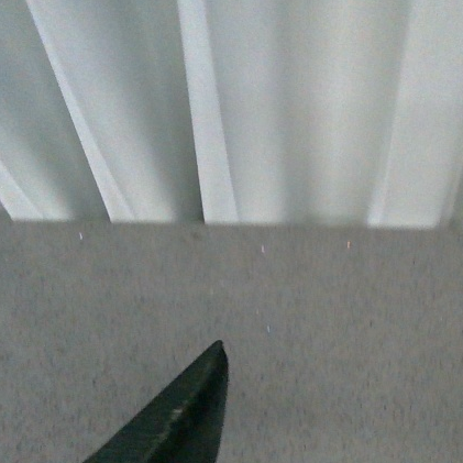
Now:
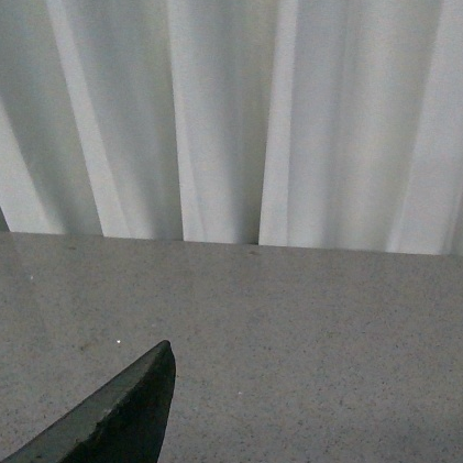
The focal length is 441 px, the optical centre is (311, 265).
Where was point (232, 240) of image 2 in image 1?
[170, 217]
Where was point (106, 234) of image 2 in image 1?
[12, 217]
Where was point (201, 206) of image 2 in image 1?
[120, 179]
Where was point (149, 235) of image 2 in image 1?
[66, 216]
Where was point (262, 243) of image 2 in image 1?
[208, 220]
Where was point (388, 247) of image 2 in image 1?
[371, 219]
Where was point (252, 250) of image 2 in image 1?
[193, 231]
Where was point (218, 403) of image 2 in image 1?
out of view
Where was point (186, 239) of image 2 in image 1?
[112, 218]
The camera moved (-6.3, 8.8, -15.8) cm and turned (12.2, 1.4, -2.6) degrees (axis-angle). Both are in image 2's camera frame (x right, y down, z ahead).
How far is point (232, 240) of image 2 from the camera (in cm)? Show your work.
Match in image 1: (170, 217)
Lens distortion: small
Corrected for the turn = (170, 217) rotated by (-12.2, -1.4, 2.6) degrees = (158, 305)
Shift in x = 158 − 232 = -74 px
Pixels from centre = 158 − 311 = -153 px
Depth = (focal length × move right − pixels from centre × move ahead) / shift = (441 × (-6.3) − (-153) × (-15.8)) / (-74) = (-2778.3 − 2417.4) / (-74) = -5195.7 / (-74) = 70.2 cm
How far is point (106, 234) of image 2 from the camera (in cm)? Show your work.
Match in image 1: (12, 217)
Lens distortion: small
Corrected for the turn = (12, 217) rotated by (-12.2, -1.4, 2.6) degrees = (-2, 297)
Shift in x = -2 − 106 = -108 px
Pixels from centre = -2 − 311 = -313 px
Depth = (focal length × move right − pixels from centre × move ahead) / shift = (441 × (-6.3) − (-313) × (-15.8)) / (-108) = (-2778.3 − 4945.4) / (-108) = -7723.7 / (-108) = 71.5 cm
